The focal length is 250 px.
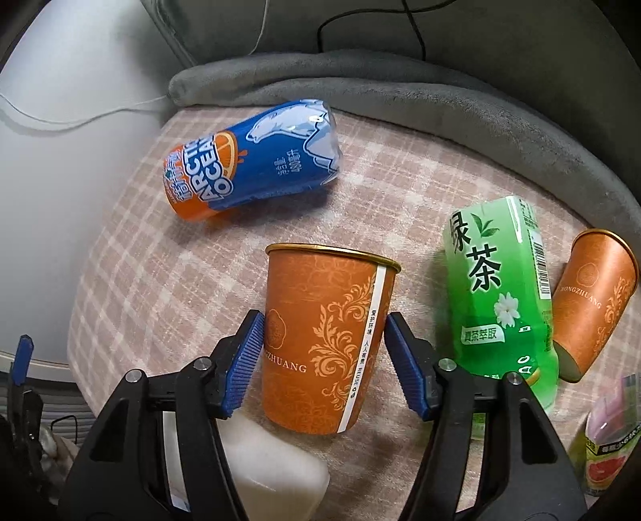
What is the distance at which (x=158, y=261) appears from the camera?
19.1 centimetres

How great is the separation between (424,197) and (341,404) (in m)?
0.146

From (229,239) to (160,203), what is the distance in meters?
0.112

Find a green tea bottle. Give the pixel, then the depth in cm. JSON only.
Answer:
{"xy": [497, 297], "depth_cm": 8.8}

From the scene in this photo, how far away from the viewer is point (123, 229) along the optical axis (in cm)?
22.1

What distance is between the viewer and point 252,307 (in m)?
0.164

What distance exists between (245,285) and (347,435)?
0.405ft

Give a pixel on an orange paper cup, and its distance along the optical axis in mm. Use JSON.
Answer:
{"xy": [325, 341], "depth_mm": 90}

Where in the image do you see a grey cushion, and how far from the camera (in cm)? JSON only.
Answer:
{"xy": [401, 92], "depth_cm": 16.0}

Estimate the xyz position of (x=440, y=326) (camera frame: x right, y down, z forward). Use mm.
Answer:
(74, 46, 137)

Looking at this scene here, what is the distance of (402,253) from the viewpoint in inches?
6.20

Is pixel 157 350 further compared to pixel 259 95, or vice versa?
pixel 259 95

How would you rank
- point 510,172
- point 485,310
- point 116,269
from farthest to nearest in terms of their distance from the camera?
point 116,269 > point 510,172 > point 485,310

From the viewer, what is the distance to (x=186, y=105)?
0.270 m

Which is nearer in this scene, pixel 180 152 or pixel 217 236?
pixel 180 152

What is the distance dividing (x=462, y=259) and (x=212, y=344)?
16.9 cm

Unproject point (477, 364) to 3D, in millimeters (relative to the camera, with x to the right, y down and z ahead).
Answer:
(68, 49, 84)

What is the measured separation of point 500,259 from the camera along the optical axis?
0.298ft

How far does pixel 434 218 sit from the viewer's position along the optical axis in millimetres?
161

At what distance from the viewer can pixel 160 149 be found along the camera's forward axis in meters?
0.258
